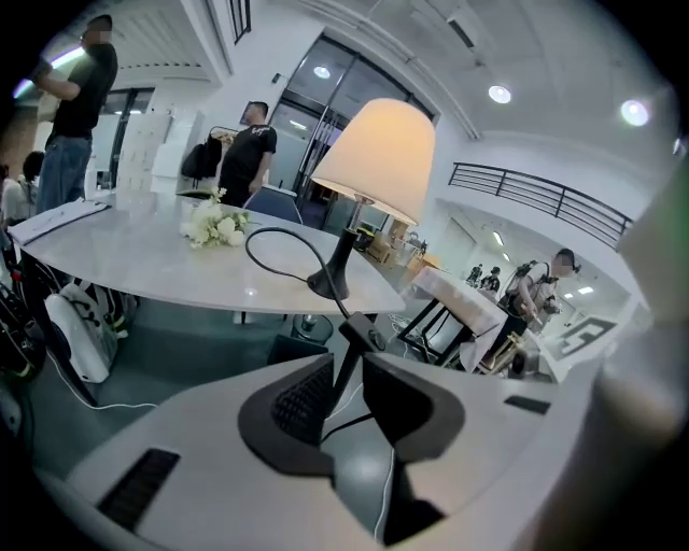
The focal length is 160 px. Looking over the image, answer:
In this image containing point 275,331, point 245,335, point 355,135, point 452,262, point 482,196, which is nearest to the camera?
point 355,135

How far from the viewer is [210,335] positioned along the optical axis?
2.487ft

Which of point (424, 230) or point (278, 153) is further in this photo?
point (424, 230)

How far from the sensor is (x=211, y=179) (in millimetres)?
2017

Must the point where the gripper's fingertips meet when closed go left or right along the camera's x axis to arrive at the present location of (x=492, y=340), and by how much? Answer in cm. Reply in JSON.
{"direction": "right", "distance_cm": 87.0}

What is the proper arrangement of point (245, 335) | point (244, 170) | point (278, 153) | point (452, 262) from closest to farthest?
point (245, 335) < point (244, 170) < point (278, 153) < point (452, 262)

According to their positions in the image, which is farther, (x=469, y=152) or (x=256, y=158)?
(x=469, y=152)

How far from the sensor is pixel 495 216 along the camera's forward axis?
9.680 ft

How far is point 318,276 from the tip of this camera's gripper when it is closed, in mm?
238

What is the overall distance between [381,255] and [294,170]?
263.0cm

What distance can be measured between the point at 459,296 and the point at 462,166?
16.099 ft

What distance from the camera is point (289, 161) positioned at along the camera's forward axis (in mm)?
2702

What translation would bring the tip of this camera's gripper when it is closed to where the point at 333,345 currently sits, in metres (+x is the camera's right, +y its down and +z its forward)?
(-0.118, 0.469, 1.028)

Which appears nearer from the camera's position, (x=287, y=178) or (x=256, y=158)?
(x=256, y=158)

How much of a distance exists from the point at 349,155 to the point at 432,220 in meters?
5.12

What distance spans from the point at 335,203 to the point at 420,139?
144.74 inches

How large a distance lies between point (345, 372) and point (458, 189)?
5.22 metres

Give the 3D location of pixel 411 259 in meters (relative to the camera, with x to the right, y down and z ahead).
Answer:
(1.766, -0.417, 4.356)

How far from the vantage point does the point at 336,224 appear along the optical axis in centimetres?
383.2

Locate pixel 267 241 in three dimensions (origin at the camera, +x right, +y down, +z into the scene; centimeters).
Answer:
(-23.2, -9.6, 43.8)

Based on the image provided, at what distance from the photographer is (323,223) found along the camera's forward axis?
3632 mm

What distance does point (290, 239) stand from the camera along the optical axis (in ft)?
1.74

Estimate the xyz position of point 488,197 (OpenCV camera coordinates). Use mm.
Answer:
(3436, -1905, 3056)

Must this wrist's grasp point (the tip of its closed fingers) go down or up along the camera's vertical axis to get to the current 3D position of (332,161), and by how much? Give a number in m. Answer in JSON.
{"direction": "up", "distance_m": 0.215}

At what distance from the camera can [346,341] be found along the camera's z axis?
1.23m

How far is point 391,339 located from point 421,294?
51.6cm

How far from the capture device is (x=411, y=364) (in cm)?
8.5
